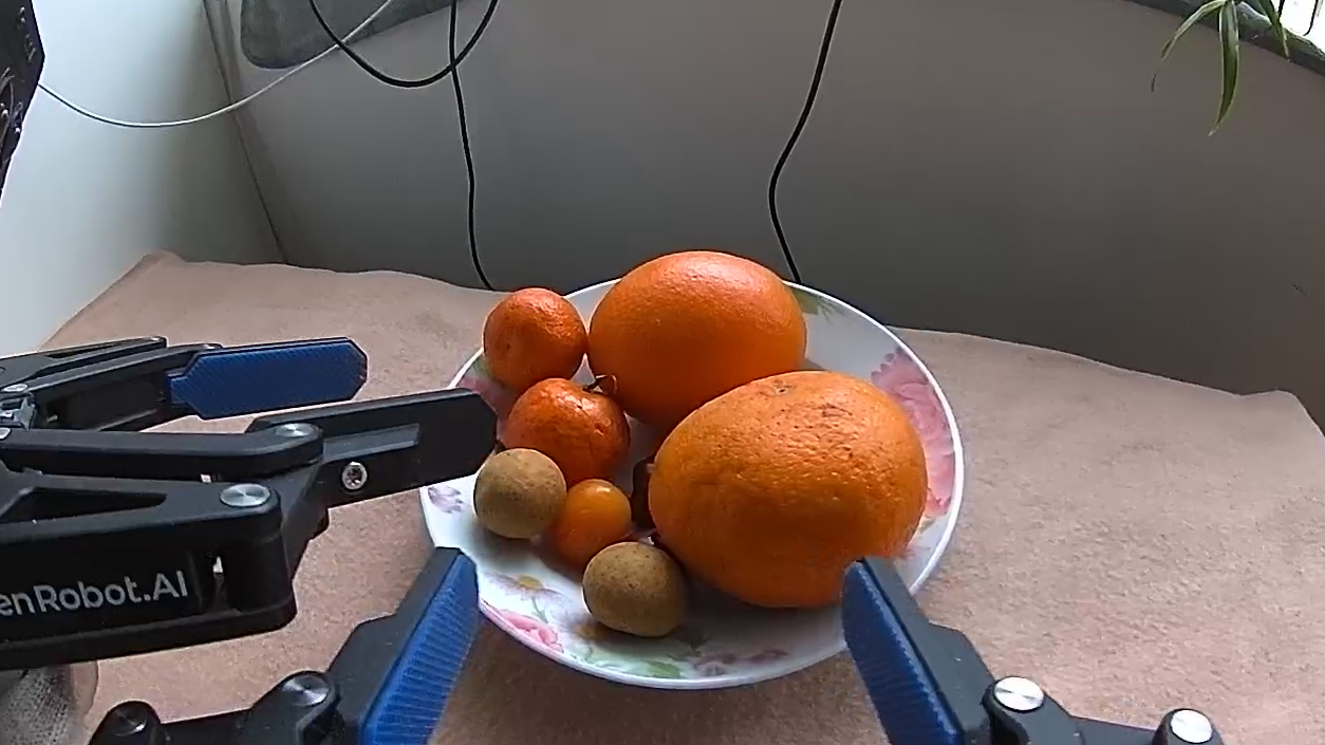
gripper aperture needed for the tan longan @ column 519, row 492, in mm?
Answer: 26 millimetres
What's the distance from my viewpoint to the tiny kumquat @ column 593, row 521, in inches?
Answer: 7.4 inches
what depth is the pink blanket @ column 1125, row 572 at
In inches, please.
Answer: 7.2 inches
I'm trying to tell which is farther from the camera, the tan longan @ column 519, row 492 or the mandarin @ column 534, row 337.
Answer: the mandarin
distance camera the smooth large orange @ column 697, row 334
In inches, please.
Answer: 8.1 inches
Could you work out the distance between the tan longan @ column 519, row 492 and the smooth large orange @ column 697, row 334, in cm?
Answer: 7.4 centimetres
